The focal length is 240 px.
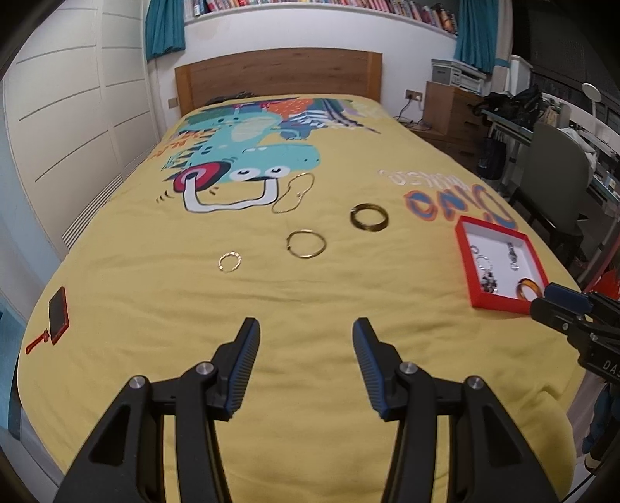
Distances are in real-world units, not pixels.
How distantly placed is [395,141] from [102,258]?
1.089 meters

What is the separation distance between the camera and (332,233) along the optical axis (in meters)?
0.421

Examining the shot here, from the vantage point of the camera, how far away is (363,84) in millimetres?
1406

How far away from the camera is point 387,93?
4.928 ft

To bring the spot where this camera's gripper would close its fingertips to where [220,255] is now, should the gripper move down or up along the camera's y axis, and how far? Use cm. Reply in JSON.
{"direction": "up", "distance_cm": 4.4}

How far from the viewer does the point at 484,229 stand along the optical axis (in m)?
0.408

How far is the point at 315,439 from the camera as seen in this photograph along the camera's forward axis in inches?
7.96

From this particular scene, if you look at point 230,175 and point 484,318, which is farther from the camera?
point 230,175

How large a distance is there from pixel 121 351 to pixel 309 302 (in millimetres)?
306

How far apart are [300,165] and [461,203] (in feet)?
1.458

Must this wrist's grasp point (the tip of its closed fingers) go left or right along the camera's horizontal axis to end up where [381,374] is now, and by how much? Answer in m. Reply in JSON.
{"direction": "right", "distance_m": 0.027}

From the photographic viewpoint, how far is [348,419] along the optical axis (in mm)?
215

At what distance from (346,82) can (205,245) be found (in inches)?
67.06

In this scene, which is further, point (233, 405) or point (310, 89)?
point (310, 89)

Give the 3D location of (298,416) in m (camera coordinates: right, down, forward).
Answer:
(-0.009, 0.172, 0.223)

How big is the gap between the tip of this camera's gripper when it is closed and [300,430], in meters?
0.170

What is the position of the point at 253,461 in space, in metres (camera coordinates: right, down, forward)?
(-0.056, 0.214, 0.182)

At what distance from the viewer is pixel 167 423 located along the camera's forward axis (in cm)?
20.2

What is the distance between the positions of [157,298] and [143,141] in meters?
1.651

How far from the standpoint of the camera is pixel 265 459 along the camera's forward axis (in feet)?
0.606

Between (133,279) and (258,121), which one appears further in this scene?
(258,121)

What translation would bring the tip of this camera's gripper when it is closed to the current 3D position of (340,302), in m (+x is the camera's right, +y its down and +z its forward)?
(0.047, 0.022, 0.193)

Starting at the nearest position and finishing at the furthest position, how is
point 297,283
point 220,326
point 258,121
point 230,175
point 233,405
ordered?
point 233,405
point 220,326
point 297,283
point 230,175
point 258,121

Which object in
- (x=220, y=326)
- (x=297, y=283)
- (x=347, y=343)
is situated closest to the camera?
(x=347, y=343)

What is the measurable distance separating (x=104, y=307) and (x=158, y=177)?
54.1cm

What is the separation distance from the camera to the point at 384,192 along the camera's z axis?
1.703 feet

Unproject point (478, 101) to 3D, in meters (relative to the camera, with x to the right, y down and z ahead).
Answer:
(1.327, -1.231, 1.159)
